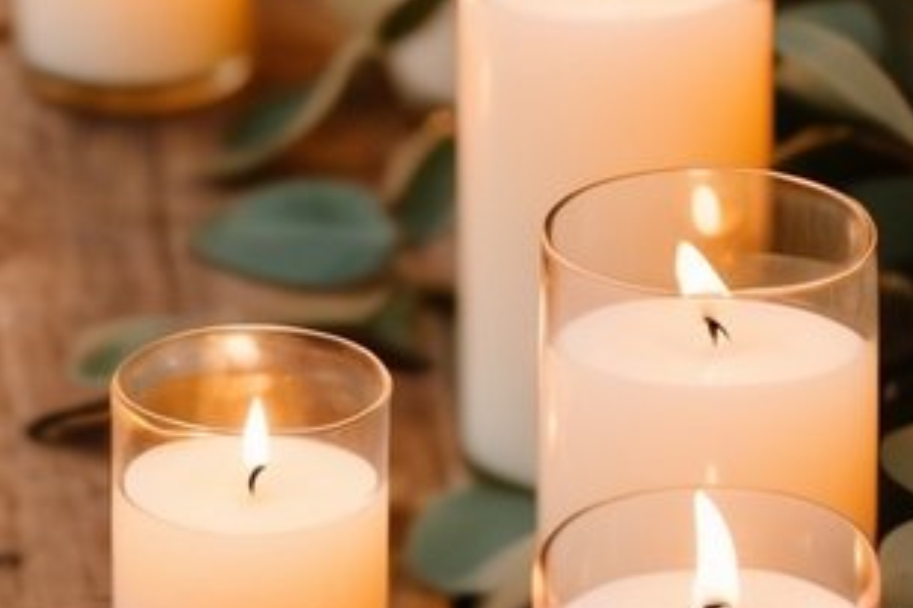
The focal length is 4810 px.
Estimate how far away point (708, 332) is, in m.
1.14
